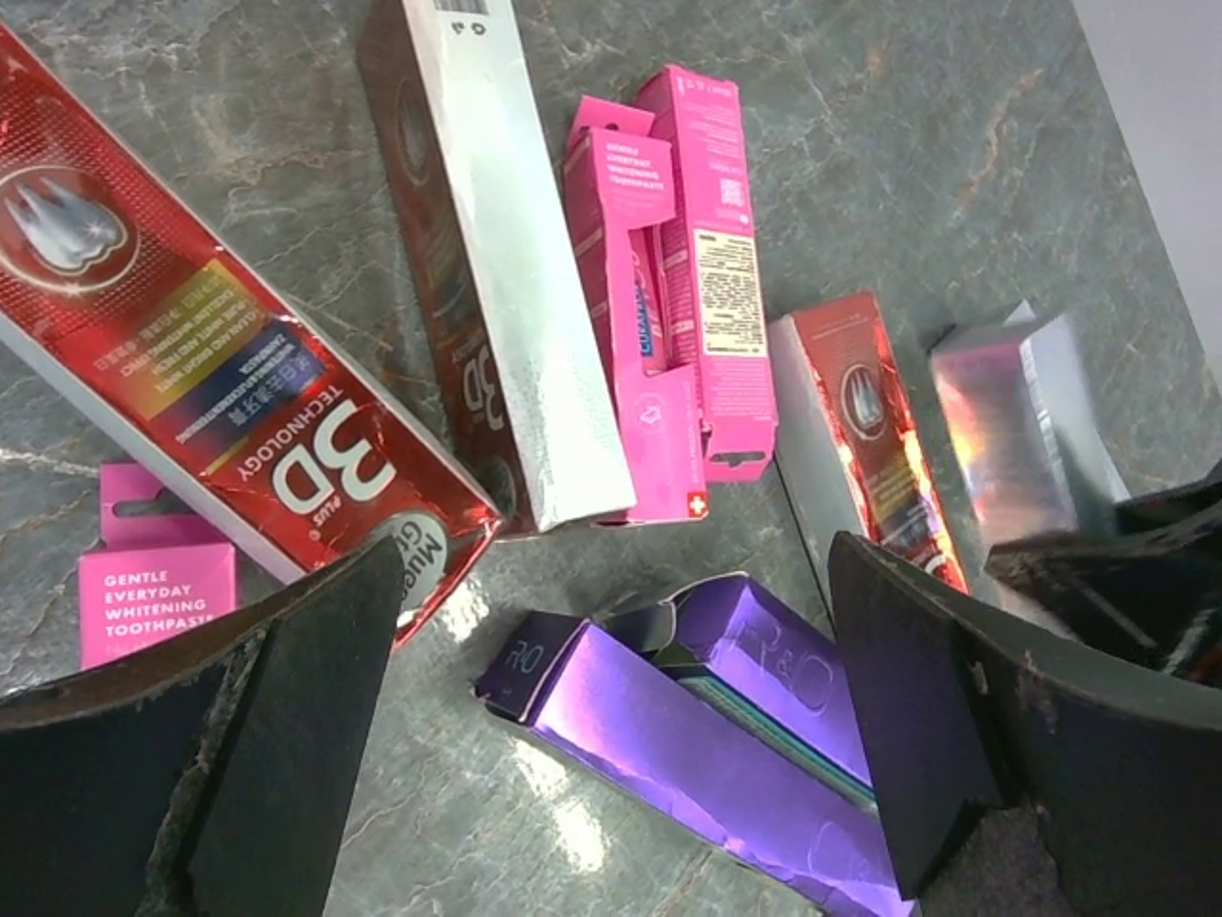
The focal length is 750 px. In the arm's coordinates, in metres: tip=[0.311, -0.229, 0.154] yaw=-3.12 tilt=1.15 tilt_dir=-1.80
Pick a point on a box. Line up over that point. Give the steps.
Box: at (443, 65)
Where the gripper would land: (460, 579)
Offset right in the picture ≈ -0.020 m
Offset up in the picture ≈ 0.161 m
Picture right, in the arm's axes = (cos(yaw), sin(yaw)) = (cos(-3.12), sin(-3.12)) = (-1.000, -0.022)
Picture up, in the arm's axes = (-sin(yaw), cos(yaw)) = (0.022, -1.000)
Move = offset right × picture right + offset up × picture up = -0.020 × (-1.000, -0.022) + 0.161 × (0.022, -1.000) = (0.024, -0.161) m
Goal = tip + move = (0.311, -0.229) + (0.024, -0.161) = (0.335, -0.390) m
Distance to move = √(0.024² + (-0.161)²) = 0.163 m
Already lined up (within 0.02 m)? 0.163 ≥ 0.02, so no
